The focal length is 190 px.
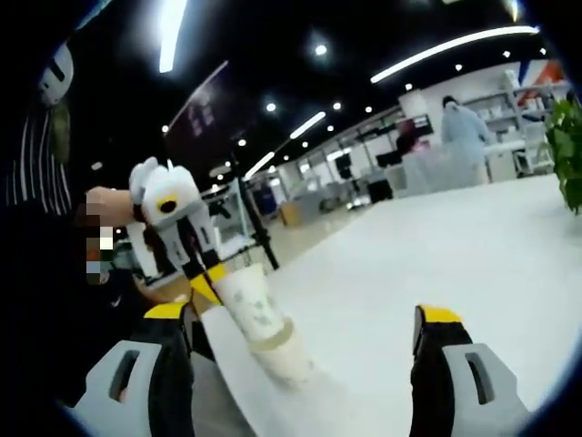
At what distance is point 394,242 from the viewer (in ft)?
1.908

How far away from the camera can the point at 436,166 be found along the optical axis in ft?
2.849

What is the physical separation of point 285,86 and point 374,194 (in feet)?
10.173

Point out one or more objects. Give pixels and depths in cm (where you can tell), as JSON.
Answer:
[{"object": "white table", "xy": [455, 246], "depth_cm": 38.2}, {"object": "plant", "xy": [568, 146]}]

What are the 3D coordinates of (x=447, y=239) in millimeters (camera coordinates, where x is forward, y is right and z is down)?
(428, 414, 51)

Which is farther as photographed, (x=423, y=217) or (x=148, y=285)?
(x=148, y=285)

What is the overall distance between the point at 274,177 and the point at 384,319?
5.420 meters

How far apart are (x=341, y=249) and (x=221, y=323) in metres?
0.489

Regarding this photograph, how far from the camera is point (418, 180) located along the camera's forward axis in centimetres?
98.5

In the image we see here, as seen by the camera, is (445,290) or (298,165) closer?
(445,290)

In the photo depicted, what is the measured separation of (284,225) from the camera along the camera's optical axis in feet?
18.931

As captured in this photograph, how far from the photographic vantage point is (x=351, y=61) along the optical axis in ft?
8.122

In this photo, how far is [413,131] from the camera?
2.299 meters

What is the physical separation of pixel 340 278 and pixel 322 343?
9.26 inches

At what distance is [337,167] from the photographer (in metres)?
4.826

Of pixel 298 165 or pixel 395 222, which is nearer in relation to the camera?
pixel 395 222

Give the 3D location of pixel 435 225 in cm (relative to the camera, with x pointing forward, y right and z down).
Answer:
(55.0, 46.1, 1.3)

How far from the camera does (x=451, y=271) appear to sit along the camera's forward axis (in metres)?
0.311
